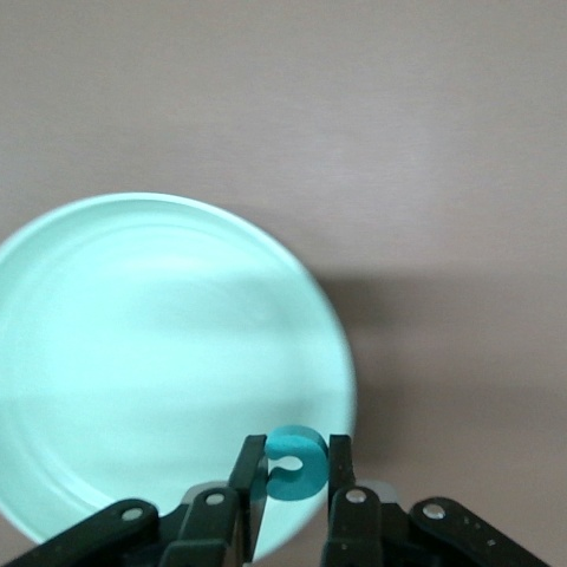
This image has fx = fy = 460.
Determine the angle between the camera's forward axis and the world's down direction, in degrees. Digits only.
9
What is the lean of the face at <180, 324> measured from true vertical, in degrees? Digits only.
90
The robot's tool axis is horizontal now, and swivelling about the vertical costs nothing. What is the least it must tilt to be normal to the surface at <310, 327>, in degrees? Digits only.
64
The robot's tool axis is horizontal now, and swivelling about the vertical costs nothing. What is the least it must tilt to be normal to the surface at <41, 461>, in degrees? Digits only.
68
